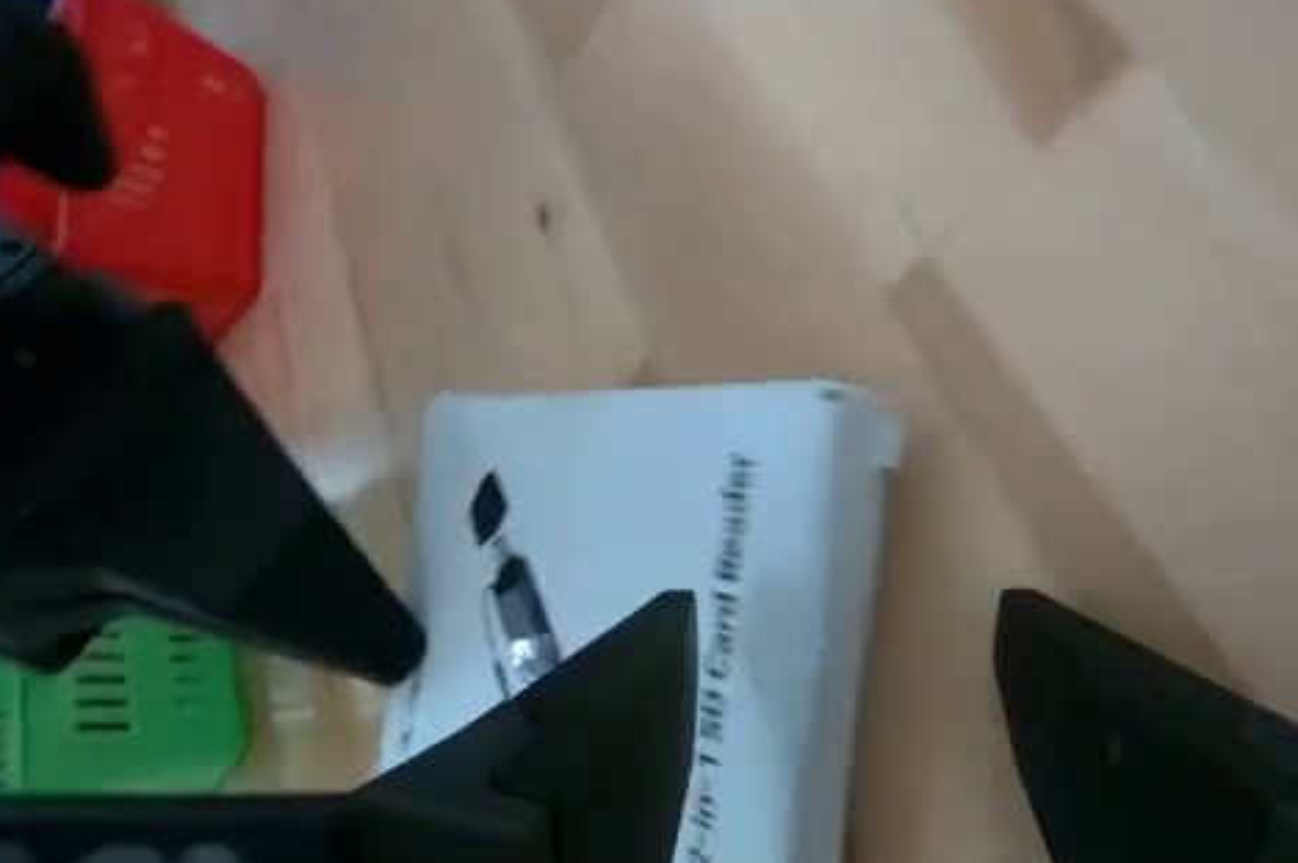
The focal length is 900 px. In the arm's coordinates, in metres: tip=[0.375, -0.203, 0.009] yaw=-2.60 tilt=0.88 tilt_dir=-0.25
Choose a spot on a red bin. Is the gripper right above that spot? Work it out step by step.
Red bin: at (161, 230)
Where the gripper would land: (917, 638)
Error right in the image: about -0.244 m
Error up in the image: about 0.133 m
Image right, in the arm's axes = (cos(yaw), sin(yaw)) = (cos(-2.60), sin(-2.60)) = (-0.857, -0.516)
Image up, in the arm's axes = (-sin(yaw), cos(yaw)) = (0.516, -0.857)
Move = error right * image right + error up * image up = -0.244 * (-0.857, -0.516) + 0.133 * (0.516, -0.857) = (0.278, 0.012) m
Goal = tip + move = (0.375, -0.203) + (0.278, 0.012) = (0.653, -0.191) m
Distance to move = sqrt(0.278^2 + 0.012^2) = 0.278 m
Lined up (within 0.02 m)? 0.278 >= 0.02, so no
